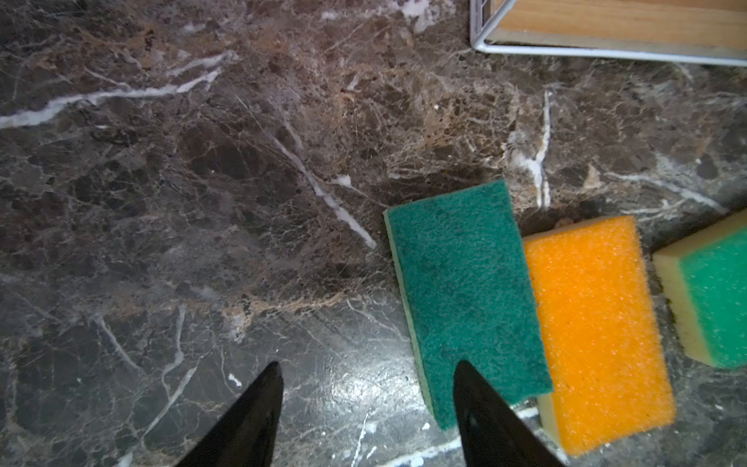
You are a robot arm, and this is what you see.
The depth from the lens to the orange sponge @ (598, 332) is 0.150 meters.
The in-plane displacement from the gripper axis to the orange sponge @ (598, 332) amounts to 0.135 meters right and 0.031 meters down.
